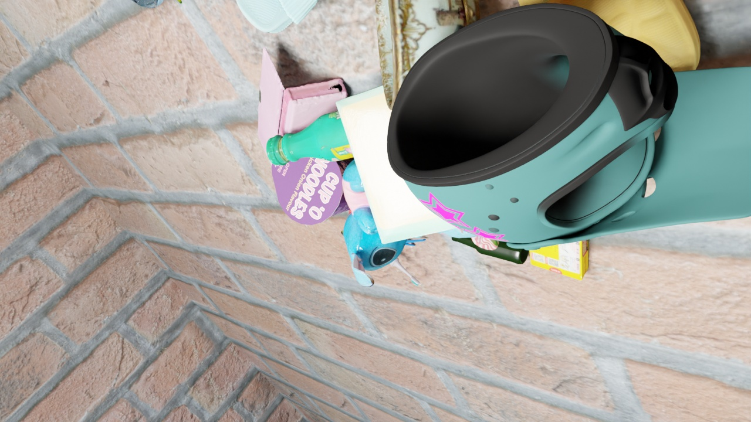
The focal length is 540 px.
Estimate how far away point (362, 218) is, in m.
0.742
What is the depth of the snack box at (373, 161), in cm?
66.9
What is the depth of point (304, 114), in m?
0.814
